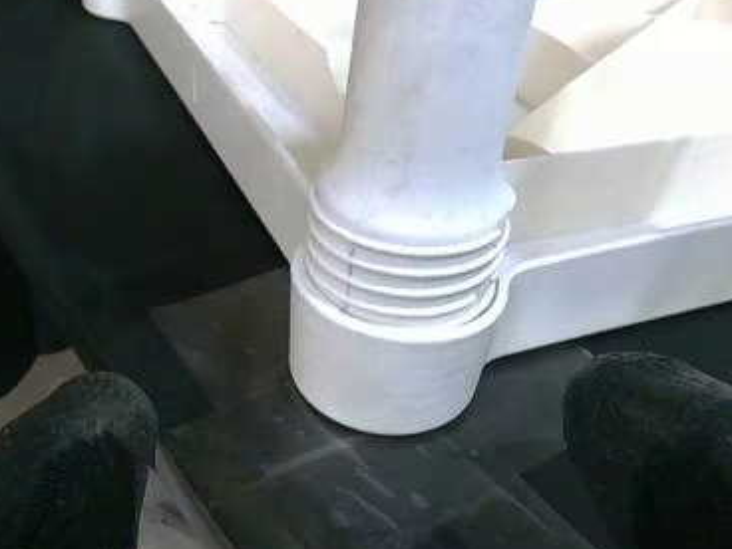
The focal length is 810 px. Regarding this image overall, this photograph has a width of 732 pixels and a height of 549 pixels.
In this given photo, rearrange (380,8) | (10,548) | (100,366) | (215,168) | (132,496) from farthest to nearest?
(215,168), (100,366), (380,8), (132,496), (10,548)

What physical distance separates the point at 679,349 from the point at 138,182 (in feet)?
0.697

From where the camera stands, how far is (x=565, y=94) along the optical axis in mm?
328

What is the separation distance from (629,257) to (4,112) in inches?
11.19

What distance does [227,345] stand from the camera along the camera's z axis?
0.834 ft

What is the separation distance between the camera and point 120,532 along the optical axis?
81mm

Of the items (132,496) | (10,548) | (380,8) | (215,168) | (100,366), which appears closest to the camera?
(10,548)

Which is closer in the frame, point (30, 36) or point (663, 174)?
point (663, 174)

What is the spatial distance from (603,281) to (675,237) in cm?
2.6

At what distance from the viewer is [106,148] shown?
1.144 ft

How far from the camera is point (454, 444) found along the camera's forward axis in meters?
0.228

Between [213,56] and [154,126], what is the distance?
0.173 ft

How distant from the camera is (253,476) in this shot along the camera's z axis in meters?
0.212

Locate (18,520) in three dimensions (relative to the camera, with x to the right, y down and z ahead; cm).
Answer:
(-3.0, 2.1, 6.6)

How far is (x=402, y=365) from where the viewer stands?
0.713 ft

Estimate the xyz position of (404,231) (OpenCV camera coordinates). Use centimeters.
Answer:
(0.9, -1.0, 19.9)

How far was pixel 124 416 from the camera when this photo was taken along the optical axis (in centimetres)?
8.9

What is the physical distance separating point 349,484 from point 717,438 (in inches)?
5.77

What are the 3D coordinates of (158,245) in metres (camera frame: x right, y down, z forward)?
(-0.076, -0.011, 0.294)

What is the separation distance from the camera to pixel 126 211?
310 millimetres

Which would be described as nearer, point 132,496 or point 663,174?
point 132,496

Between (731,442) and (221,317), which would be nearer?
(731,442)

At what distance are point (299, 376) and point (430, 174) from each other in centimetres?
7.7
